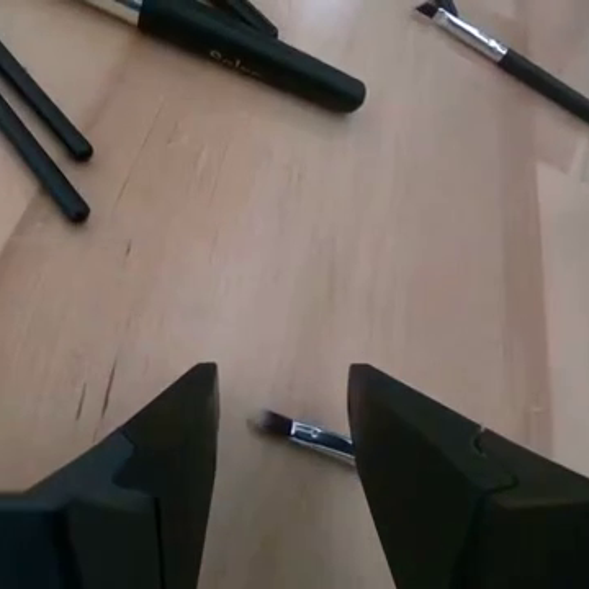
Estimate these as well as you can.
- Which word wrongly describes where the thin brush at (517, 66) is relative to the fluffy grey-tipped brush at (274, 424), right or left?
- Left.
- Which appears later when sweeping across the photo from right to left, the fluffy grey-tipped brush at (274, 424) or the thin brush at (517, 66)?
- The fluffy grey-tipped brush.
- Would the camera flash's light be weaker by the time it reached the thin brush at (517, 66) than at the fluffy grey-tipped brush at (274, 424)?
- Yes.
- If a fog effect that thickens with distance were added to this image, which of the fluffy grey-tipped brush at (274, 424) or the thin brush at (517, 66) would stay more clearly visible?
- The fluffy grey-tipped brush.
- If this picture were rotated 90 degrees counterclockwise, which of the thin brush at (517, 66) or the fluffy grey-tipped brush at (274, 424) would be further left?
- The thin brush.
